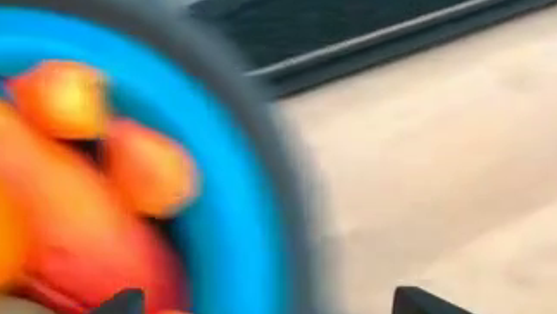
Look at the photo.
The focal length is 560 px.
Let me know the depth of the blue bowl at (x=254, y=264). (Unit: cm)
18.8 cm.
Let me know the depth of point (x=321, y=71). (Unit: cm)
45.3 cm.
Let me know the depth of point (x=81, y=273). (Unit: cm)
16.8 cm.
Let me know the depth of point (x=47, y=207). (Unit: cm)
17.2 cm.
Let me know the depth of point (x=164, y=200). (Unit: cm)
18.8 cm.
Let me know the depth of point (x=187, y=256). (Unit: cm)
20.1 cm.
